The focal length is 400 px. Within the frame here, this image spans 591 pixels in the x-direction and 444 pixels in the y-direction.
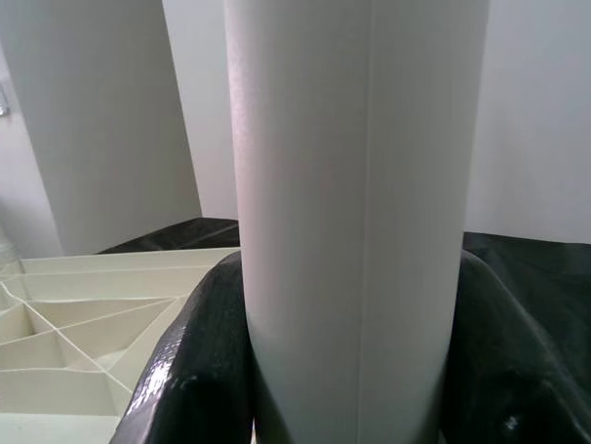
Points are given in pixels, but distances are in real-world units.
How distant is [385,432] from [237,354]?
26 mm

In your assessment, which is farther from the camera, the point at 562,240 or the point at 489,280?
the point at 562,240

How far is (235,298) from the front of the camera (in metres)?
0.07

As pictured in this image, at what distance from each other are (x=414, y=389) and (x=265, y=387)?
0.91 inches

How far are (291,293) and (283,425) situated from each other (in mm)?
24

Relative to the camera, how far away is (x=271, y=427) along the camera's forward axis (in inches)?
2.55

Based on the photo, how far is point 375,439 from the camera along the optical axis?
6.0cm

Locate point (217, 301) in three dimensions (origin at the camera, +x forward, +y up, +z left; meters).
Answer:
(0.065, -0.013, 0.013)

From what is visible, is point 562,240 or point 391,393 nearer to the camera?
point 391,393

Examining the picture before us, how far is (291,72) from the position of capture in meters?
0.05

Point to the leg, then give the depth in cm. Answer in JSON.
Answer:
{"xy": [353, 187], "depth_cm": 5.4}

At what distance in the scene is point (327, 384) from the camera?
2.28 inches

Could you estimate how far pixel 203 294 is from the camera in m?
0.07

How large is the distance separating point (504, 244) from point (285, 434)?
0.48m

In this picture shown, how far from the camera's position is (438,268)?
5.7cm

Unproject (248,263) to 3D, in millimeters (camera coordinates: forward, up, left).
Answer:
(61, -6, 7)

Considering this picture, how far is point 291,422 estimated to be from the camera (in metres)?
0.06
